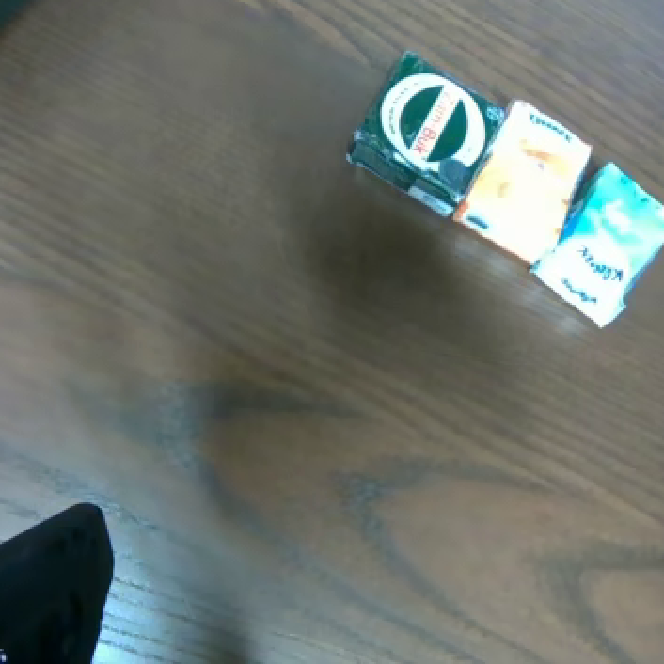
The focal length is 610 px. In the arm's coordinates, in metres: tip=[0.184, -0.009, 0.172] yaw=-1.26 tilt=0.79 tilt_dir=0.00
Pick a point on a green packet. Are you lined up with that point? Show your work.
Green packet: at (426, 130)
Going straight down, the gripper lands at: (270, 517)
Gap right in the picture: about 0.062 m
Gap up in the picture: about 0.186 m
Picture right, in the arm's axes = (cos(yaw), sin(yaw)) = (cos(-1.26), sin(-1.26)) = (0.306, -0.952)
Picture up, in the arm's axes = (-sin(yaw), cos(yaw)) = (0.952, 0.306)
Move = gap right * picture right + gap up * picture up = 0.062 * (0.306, -0.952) + 0.186 * (0.952, 0.306) = (0.196, -0.002) m
New position = tip + move = (0.184, -0.009) + (0.196, -0.002) = (0.380, -0.011) m
Length of the move = sqrt(0.196^2 + (-0.002)^2) = 0.196 m
Lined up (within 0.02 m)? 0.196 >= 0.02, so no
